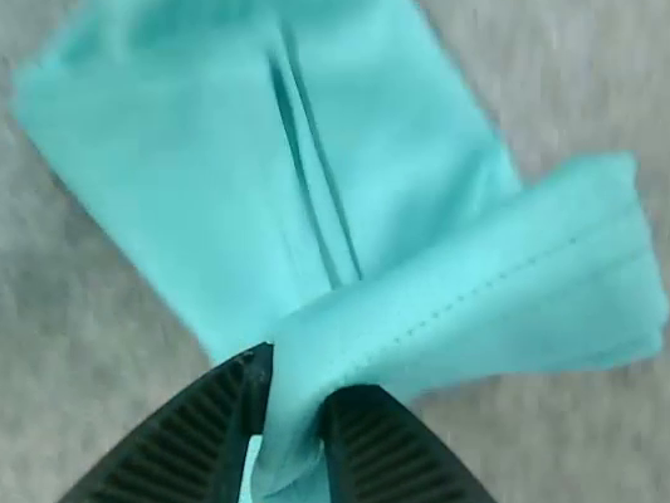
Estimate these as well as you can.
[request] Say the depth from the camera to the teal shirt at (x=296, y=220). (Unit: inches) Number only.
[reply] 8.1
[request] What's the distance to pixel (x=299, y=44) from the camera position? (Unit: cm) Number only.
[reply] 19.2
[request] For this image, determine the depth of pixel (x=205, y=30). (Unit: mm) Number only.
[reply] 189
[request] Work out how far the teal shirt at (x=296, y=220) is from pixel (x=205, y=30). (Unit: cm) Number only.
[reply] 6.9
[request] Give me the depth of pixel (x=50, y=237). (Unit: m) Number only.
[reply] 0.215
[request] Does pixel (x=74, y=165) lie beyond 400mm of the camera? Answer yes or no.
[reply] no
